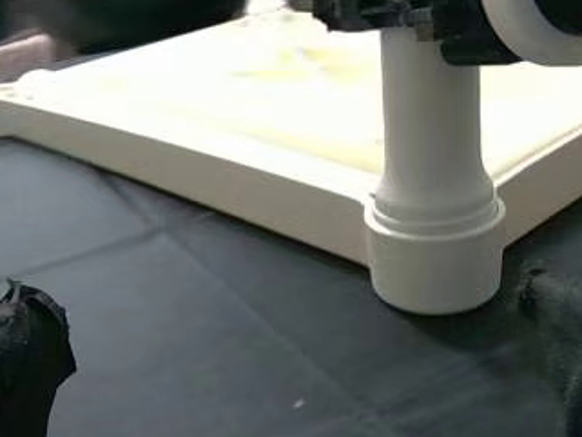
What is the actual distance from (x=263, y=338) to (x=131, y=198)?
0.544 feet

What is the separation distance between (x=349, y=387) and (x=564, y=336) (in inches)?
5.78

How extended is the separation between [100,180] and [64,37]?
497mm

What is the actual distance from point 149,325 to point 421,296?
4.08 inches

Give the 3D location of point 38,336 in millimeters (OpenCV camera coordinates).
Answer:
(-31, 15, 88)

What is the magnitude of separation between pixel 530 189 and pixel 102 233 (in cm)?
20.3

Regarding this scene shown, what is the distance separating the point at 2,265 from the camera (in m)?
0.34

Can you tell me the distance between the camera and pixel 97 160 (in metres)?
0.45

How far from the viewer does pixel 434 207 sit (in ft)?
0.80

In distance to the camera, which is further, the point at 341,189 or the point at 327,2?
the point at 341,189

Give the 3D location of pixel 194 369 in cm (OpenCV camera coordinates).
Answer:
(-3.4, 5.3, 25.0)

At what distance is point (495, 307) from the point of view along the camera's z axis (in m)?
0.26

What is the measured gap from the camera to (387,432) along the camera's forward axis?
21.3 cm

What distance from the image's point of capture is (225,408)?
0.753 ft

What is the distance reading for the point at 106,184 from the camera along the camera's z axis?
16.69 inches

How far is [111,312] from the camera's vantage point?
291 mm

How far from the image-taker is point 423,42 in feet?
0.70

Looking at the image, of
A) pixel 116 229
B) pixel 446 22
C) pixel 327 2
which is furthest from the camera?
pixel 116 229

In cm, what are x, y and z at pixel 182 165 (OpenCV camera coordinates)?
(-5.7, -2.7, 37.8)

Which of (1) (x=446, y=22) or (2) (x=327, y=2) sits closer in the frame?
(1) (x=446, y=22)

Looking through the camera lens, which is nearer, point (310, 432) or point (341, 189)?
point (310, 432)

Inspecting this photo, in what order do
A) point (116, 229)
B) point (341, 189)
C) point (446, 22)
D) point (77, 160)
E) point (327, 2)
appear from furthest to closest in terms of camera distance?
point (77, 160), point (116, 229), point (341, 189), point (327, 2), point (446, 22)

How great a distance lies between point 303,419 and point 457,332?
0.214 ft
